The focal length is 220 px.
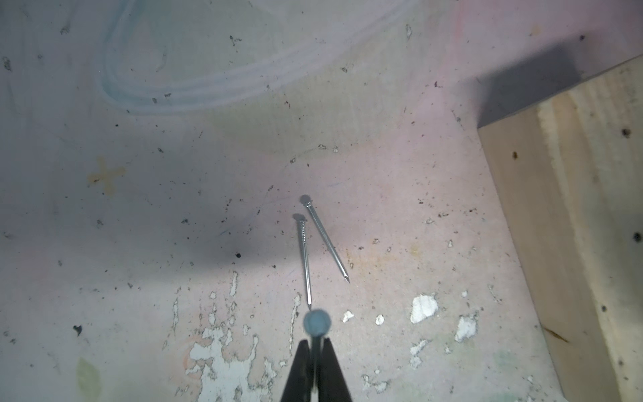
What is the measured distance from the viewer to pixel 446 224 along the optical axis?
6.13 inches

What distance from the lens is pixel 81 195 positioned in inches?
5.77

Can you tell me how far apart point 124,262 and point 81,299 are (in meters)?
0.038

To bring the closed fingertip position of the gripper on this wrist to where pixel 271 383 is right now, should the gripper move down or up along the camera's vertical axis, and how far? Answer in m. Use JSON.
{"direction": "down", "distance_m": 0.061}

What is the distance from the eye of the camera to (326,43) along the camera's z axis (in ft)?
0.473

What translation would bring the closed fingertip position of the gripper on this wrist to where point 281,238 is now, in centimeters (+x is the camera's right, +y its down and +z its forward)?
(-2.2, -3.6, 5.8)

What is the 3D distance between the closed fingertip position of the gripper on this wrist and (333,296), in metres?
0.063

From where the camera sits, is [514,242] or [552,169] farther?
[514,242]

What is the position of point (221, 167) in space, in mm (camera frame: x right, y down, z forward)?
(-61, -29, 148)

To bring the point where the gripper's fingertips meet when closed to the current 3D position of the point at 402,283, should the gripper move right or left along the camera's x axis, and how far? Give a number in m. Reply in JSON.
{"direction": "right", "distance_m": 0.061}

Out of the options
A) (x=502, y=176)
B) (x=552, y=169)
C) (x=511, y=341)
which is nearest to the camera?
(x=552, y=169)

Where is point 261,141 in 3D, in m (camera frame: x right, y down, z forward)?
(-0.035, -0.045, 0.148)

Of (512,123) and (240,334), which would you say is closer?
(512,123)

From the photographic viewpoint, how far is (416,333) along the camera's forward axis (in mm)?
161

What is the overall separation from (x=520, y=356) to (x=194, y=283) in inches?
9.45

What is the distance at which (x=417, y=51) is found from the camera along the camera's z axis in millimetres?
146

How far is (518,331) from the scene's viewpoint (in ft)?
0.536

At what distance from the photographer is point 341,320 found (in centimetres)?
15.8

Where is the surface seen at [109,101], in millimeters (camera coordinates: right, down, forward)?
(-130, -68, 143)

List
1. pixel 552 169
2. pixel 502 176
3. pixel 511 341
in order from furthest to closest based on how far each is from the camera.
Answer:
pixel 511 341
pixel 502 176
pixel 552 169

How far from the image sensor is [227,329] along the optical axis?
0.156 metres

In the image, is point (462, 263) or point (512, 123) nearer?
point (512, 123)

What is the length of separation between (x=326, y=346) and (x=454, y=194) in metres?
0.129

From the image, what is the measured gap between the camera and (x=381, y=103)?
14.8cm

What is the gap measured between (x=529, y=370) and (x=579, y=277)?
3.54 inches

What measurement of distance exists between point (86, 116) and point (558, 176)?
0.272m

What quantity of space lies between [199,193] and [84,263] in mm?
89
